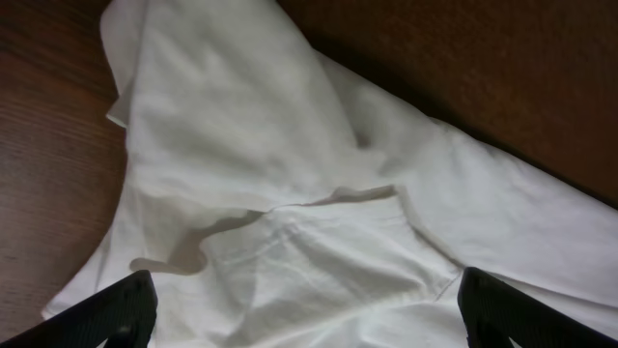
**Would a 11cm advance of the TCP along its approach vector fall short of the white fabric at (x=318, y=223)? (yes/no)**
No

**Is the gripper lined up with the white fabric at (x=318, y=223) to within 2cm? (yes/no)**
No

